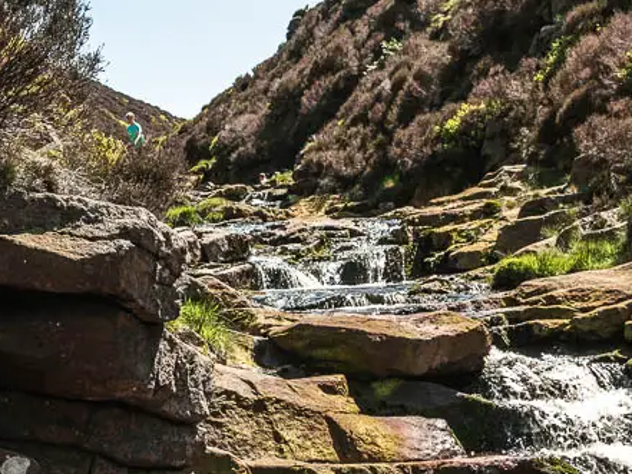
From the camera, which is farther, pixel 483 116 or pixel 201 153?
pixel 201 153

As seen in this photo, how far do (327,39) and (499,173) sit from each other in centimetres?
1933

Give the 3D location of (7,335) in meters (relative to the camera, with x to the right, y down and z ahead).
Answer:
(-1.71, 0.55, 5.61)

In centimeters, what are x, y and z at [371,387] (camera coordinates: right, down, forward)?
(60, 168, 1182)

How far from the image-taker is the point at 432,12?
35.8 meters

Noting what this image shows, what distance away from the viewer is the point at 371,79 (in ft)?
111

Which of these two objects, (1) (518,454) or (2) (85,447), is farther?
(1) (518,454)

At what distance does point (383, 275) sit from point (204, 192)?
16546 mm

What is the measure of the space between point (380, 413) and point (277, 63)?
35.2 m

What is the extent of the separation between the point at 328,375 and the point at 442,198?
1340 cm

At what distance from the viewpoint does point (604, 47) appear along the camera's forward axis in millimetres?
23583

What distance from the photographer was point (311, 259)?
2001 centimetres

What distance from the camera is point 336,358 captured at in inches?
470

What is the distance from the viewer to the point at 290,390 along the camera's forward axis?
10373 mm

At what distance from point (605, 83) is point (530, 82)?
336cm

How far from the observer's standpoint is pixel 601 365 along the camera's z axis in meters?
13.3

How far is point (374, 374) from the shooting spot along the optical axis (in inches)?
470

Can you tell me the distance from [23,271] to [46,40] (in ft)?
8.57

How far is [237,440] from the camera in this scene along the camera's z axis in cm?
938

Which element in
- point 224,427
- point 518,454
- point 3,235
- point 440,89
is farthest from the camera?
point 440,89

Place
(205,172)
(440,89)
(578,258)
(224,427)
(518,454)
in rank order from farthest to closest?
1. (205,172)
2. (440,89)
3. (578,258)
4. (518,454)
5. (224,427)

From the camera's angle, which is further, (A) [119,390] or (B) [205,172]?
(B) [205,172]

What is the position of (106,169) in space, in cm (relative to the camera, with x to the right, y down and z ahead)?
(-279, -90, 1368)
